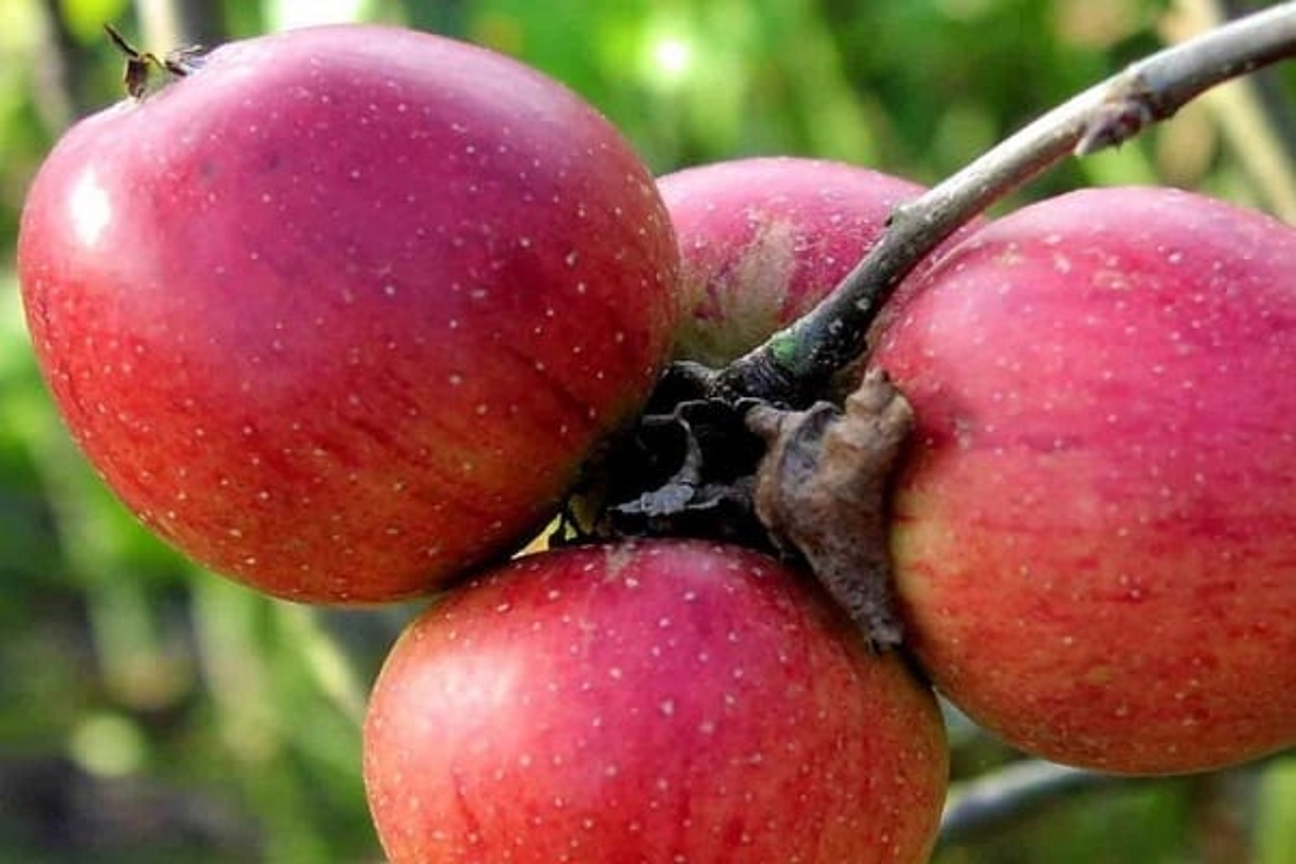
- From this vantage point, how far off is the red apple located at (348, 305) in cm? Round it. Return JSON.
- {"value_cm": 33}
- Tell me how wide the red apple located at (348, 305) is. (Unit: cm) Round it. Return JSON.
- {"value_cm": 7}
